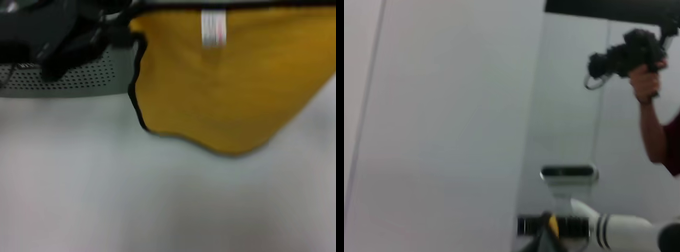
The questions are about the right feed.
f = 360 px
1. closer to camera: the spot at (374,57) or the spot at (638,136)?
The spot at (374,57).
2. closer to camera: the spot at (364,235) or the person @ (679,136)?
The spot at (364,235).
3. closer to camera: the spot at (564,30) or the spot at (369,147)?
The spot at (369,147).
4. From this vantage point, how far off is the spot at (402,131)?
83.2 cm.
